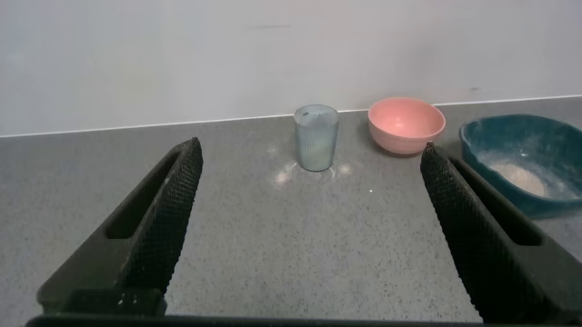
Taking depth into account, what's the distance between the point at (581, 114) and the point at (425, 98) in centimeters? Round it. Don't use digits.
thirty-four centimetres
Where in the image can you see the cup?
(316, 137)
